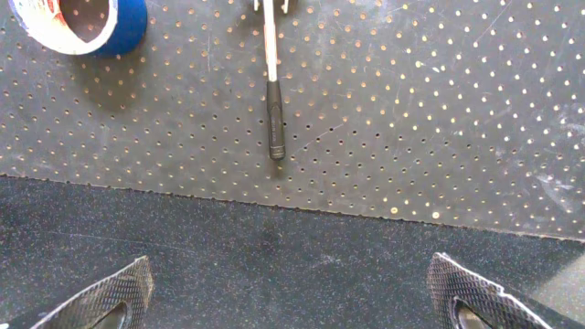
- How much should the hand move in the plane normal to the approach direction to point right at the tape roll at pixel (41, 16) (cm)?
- It's 24.6 centimeters left and 6.6 centimeters up.
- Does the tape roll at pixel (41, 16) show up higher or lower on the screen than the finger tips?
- The tape roll at pixel (41, 16) is higher in the photo.
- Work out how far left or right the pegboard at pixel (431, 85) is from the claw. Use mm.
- Approximately 146 millimeters right.
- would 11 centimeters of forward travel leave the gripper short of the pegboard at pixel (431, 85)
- Yes
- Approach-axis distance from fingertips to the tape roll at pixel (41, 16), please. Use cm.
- Still 24.5 centimeters.
